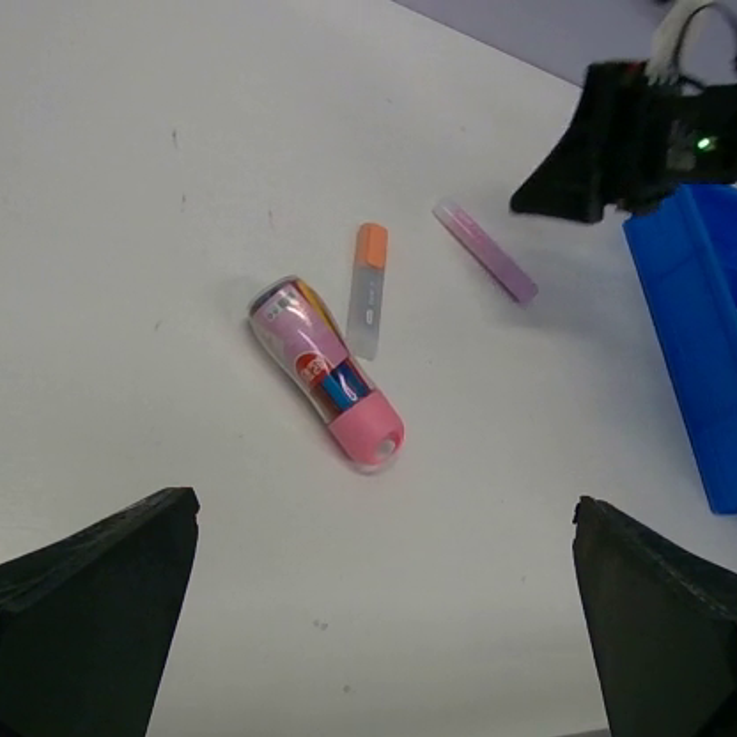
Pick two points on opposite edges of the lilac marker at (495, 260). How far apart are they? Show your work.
Physical size ≈ 11.8 cm
Edges: (439, 202), (532, 298)
Size in pixels = √((532 − 439)² + (298 − 202)²) = 134 px
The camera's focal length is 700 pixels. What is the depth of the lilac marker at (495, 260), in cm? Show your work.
Distance = focal length × physical size / size in pixels = 700 × 11.8 / 134 = 61.6 cm
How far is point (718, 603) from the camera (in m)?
0.086
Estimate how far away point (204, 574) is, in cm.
39.4
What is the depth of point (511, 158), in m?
0.698
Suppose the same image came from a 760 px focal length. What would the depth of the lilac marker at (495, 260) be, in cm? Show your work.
Distance = focal length × physical size / size in pixels = 760 × 11.8 / 134 = 66.9 cm
